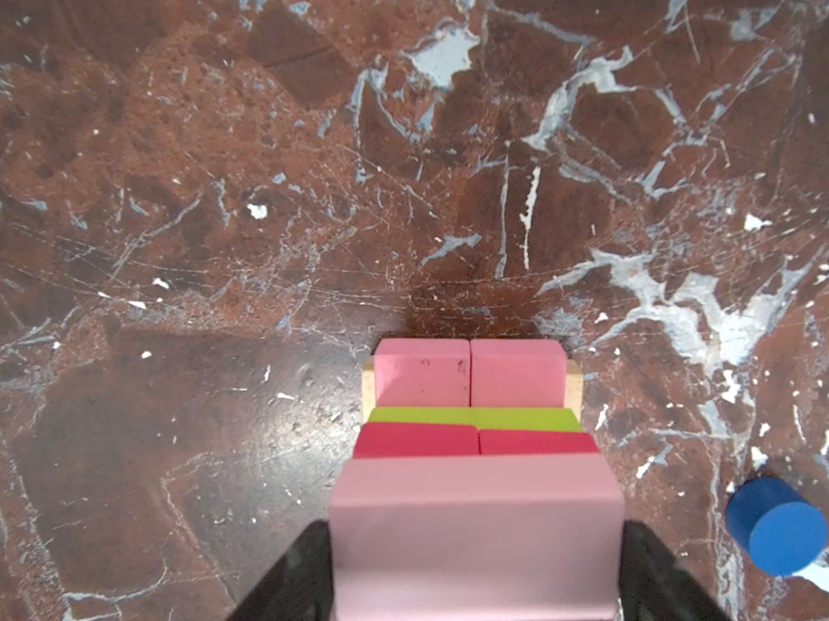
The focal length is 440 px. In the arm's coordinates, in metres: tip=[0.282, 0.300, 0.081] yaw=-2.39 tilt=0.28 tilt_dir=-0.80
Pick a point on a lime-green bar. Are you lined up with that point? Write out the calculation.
Lime-green bar: at (533, 419)
Going straight down, the gripper lands at: (467, 543)
Offset right in the picture ≈ 0.019 m
Offset up in the picture ≈ 0.010 m
Picture right, in the arm's axes = (cos(yaw), sin(yaw)) = (cos(-2.39), sin(-2.39)) = (-0.731, -0.683)
Picture up, in the arm's axes = (-sin(yaw), cos(yaw)) = (0.683, -0.731)
Move = offset right × picture right + offset up × picture up = 0.019 × (-0.731, -0.683) + 0.010 × (0.683, -0.731) = (-0.007, -0.020) m
New position = tip + move = (0.282, 0.300) + (-0.007, -0.020) = (0.275, 0.280) m
Length of the move = √((-0.007)² + (-0.020)²) = 0.021 m
Lined up (within 0.02 m)? 0.021 ≥ 0.02, so no
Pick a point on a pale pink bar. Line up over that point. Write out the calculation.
Pale pink bar: at (464, 539)
Going straight down, the gripper lands at: (467, 543)
Offset right in the picture ≈ -0.001 m
Offset up in the picture ≈ 0.004 m
Picture right, in the arm's axes = (cos(yaw), sin(yaw)) = (cos(-2.39), sin(-2.39)) = (-0.731, -0.683)
Picture up, in the arm's axes = (-sin(yaw), cos(yaw)) = (0.683, -0.731)
Move = offset right × picture right + offset up × picture up = -0.001 × (-0.731, -0.683) + 0.004 × (0.683, -0.731) = (0.003, -0.002) m
New position = tip + move = (0.282, 0.300) + (0.003, -0.002) = (0.285, 0.298) m
Length of the move = √(0.003² + (-0.002)²) = 0.004 m
Lined up before moving (within 0.02 m)? 0.004 < 0.02, so yes
